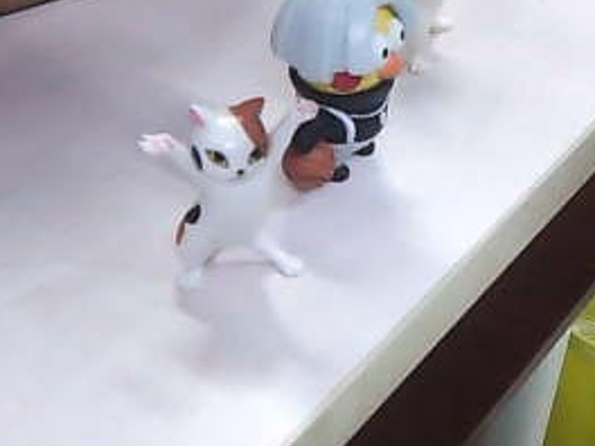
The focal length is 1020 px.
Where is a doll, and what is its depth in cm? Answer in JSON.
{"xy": [343, 25], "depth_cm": 26.8}
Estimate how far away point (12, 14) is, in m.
0.393
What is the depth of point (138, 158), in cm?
32.1
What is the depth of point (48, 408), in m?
0.247
